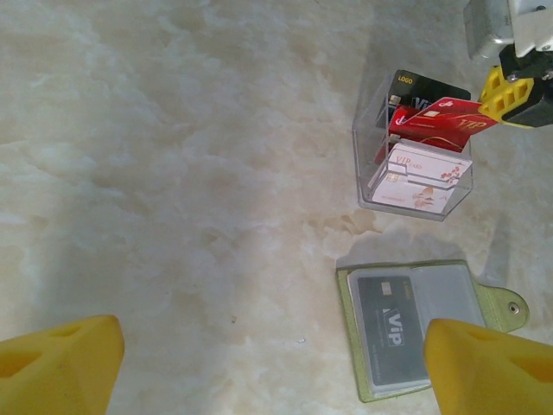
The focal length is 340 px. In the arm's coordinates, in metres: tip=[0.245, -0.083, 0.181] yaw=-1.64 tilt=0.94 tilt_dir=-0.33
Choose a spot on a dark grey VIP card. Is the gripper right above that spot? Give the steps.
Dark grey VIP card: pixel (389, 329)
Going straight down, the gripper lands at: (189, 355)
Offset right in the image ≈ 0.162 m
Offset up in the image ≈ 0.023 m
Image right, in the arm's axes = (cos(yaw), sin(yaw)) = (cos(-1.64), sin(-1.64)) = (-0.069, -0.998)
Image up, in the arm's axes = (-sin(yaw), cos(yaw)) = (0.998, -0.069)
Move = offset right × image right + offset up × image up = 0.162 × (-0.069, -0.998) + 0.023 × (0.998, -0.069) = (0.012, -0.163) m
Target = tip + move = (0.245, -0.083) + (0.012, -0.163) = (0.257, -0.246) m
Length of the move = √(0.012² + (-0.163)²) = 0.163 m
Lined up (within 0.02 m)? 0.163 ≥ 0.02, so no
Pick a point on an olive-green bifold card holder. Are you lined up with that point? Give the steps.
Olive-green bifold card holder: pixel (492, 307)
Going straight down, the gripper lands at: (189, 355)
Offset right in the image ≈ 0.286 m
Offset up in the image ≈ 0.049 m
Image right, in the arm's axes = (cos(yaw), sin(yaw)) = (cos(-1.64), sin(-1.64)) = (-0.069, -0.998)
Image up, in the arm's axes = (-sin(yaw), cos(yaw)) = (0.998, -0.069)
Move = offset right × image right + offset up × image up = 0.286 × (-0.069, -0.998) + 0.049 × (0.998, -0.069) = (0.029, -0.289) m
Target = tip + move = (0.245, -0.083) + (0.029, -0.289) = (0.274, -0.372) m
Length of the move = √(0.029² + (-0.289)²) = 0.290 m
Lined up (within 0.02 m)? 0.290 ≥ 0.02, so no
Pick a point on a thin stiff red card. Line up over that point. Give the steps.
Thin stiff red card: pixel (441, 122)
Going straight down, the gripper lands at: (189, 355)
Offset right in the image ≈ 0.195 m
Offset up in the image ≈ 0.199 m
Image right, in the arm's axes = (cos(yaw), sin(yaw)) = (cos(-1.64), sin(-1.64)) = (-0.069, -0.998)
Image up, in the arm's axes = (-sin(yaw), cos(yaw)) = (0.998, -0.069)
Move = offset right × image right + offset up × image up = 0.195 × (-0.069, -0.998) + 0.199 × (0.998, -0.069) = (0.185, -0.208) m
Target = tip + move = (0.245, -0.083) + (0.185, -0.208) = (0.430, -0.291) m
Length of the move = √(0.185² + (-0.208)²) = 0.278 m
Lined up before moving (within 0.02 m)? 0.278 ≥ 0.02, so no
